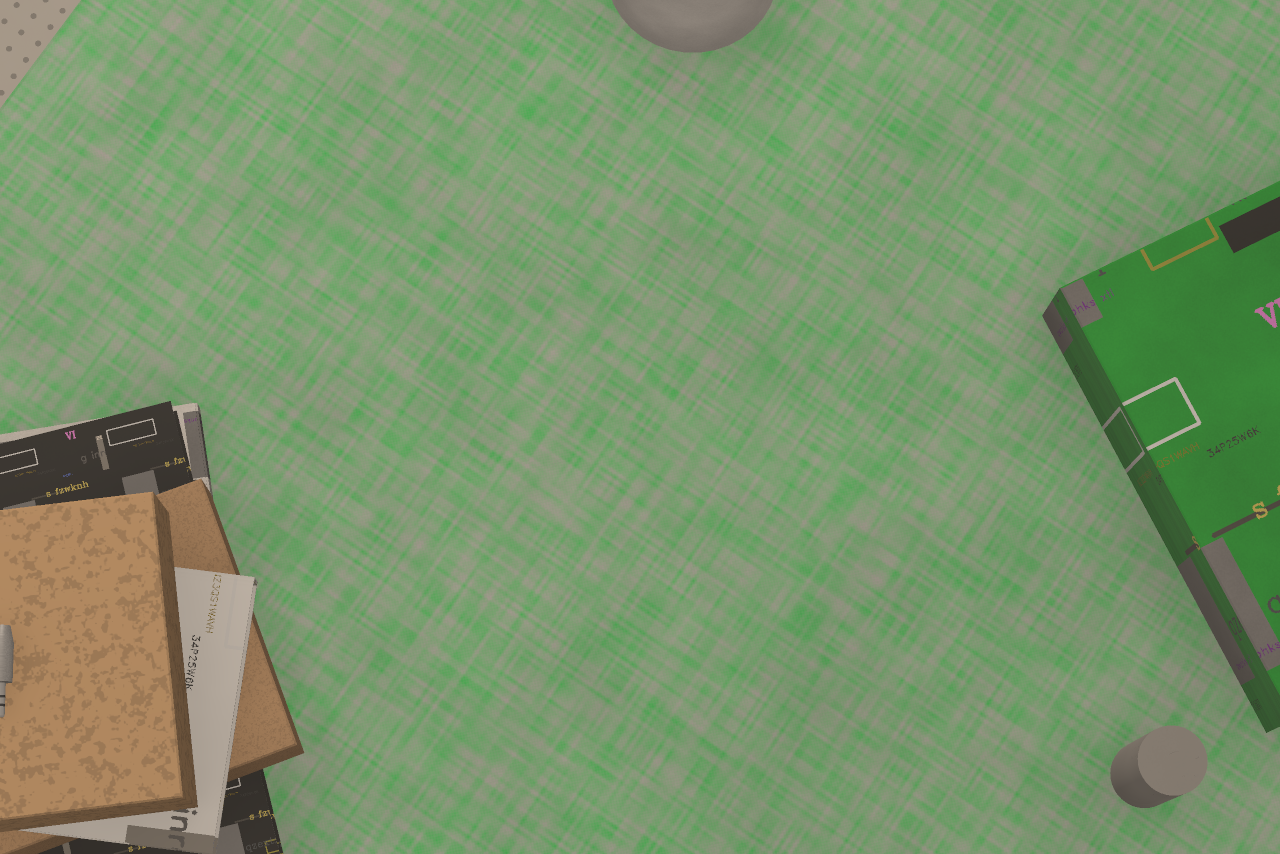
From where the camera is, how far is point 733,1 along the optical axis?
1.357m

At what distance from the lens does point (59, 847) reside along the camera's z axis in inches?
51.28

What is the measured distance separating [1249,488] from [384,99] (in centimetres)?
43.3

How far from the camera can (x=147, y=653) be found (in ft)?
3.996

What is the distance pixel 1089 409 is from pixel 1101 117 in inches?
5.50

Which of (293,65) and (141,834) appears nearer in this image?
(141,834)

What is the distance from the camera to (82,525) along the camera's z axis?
1.228 meters

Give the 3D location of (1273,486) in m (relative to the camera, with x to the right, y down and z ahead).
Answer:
(0.277, 0.026, 1.325)

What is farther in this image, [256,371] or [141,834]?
[256,371]

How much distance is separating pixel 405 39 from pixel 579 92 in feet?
0.279

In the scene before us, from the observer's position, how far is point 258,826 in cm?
130.6

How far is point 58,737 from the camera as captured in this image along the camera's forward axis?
3.971 ft

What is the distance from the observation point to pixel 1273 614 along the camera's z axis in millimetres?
1314

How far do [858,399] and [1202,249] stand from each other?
16.8cm

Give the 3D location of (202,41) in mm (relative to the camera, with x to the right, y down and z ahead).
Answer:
(-204, -180, 1412)

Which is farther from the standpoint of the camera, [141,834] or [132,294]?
[132,294]

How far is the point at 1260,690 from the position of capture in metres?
1.333

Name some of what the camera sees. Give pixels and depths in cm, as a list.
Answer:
- cylinder (1159,767): 128.6 cm
